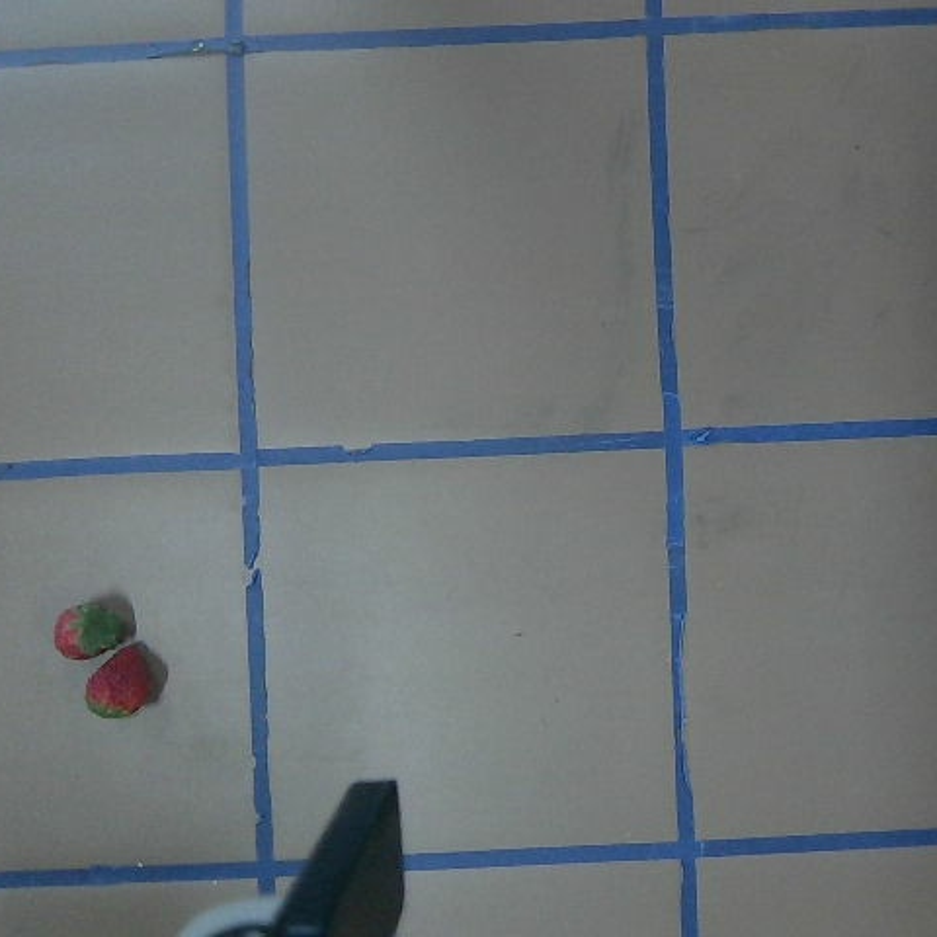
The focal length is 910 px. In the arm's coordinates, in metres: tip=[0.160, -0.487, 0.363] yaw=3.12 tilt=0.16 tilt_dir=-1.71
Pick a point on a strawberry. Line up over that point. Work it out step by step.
Strawberry: at (88, 629)
Spot straight below the gripper: (620, 607)
Offset right in the picture ≈ -0.291 m
Offset up in the picture ≈ -0.002 m
Picture right, in the arm's axes = (cos(yaw), sin(yaw)) = (cos(3.12), sin(3.12)) = (-1.000, 0.022)
Picture up, in the arm's axes = (-sin(yaw), cos(yaw)) = (-0.022, -1.000)
Move = offset right × picture right + offset up × picture up = -0.291 × (-1.000, 0.022) + (-0.002) × (-0.022, -1.000) = (0.291, -0.004) m
New position = tip + move = (0.160, -0.487) + (0.291, -0.004) = (0.451, -0.491) m
Length of the move = √(0.291² + (-0.004)²) = 0.291 m
Lined up before moving (within 0.02 m)? 0.291 ≥ 0.02, so no
